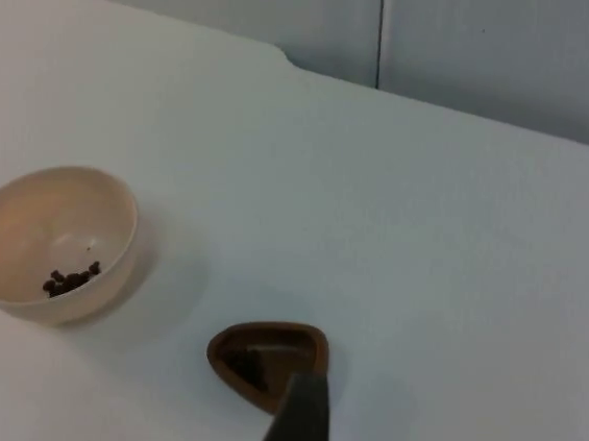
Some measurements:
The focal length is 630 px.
Please compare the point at (365,287) and the point at (337,89) and say which is nearer to the camera.

the point at (365,287)

Tell me: the point at (413,423) or the point at (336,136), which is nearer the camera?

the point at (413,423)

Which object has the greater depth, the point at (297,22) or the point at (457,168)?

the point at (297,22)

Tell me the distance from the viewpoint to the point at (158,173).

roughly 65.5 cm

